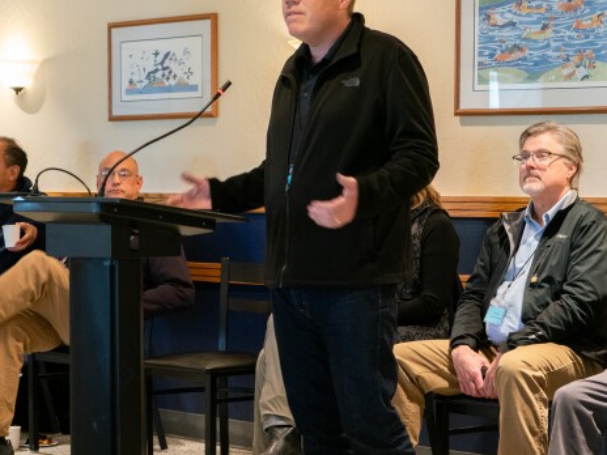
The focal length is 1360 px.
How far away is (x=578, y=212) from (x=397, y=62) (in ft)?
4.45

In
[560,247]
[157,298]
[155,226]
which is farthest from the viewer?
[157,298]

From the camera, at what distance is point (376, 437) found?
3096mm

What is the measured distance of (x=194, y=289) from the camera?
18.4ft

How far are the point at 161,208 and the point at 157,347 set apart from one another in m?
3.05

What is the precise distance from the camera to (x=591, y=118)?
4748 millimetres

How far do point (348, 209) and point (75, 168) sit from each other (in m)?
3.67

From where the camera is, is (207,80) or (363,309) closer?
(363,309)

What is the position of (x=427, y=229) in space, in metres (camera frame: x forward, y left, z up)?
(4.65, -0.42, -0.01)

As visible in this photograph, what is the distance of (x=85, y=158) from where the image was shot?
629cm

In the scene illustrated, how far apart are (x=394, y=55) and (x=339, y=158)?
0.26 metres

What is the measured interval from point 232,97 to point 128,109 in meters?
0.63

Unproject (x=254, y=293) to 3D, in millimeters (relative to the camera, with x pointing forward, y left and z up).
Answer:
(5582, 202, -272)

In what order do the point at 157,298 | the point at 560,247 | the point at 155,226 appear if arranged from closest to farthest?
the point at 155,226 → the point at 560,247 → the point at 157,298

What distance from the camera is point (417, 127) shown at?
3.05 metres

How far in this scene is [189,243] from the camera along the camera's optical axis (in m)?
5.80

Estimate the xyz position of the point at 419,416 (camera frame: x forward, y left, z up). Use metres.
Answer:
(4.31, -0.37, -0.60)

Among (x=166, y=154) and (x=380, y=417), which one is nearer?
(x=380, y=417)

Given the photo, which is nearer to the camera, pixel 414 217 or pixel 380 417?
pixel 380 417

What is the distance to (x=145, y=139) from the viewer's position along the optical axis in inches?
237

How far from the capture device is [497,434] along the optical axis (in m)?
4.95

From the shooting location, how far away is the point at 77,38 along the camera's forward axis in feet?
20.8

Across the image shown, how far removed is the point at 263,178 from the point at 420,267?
1.39 m
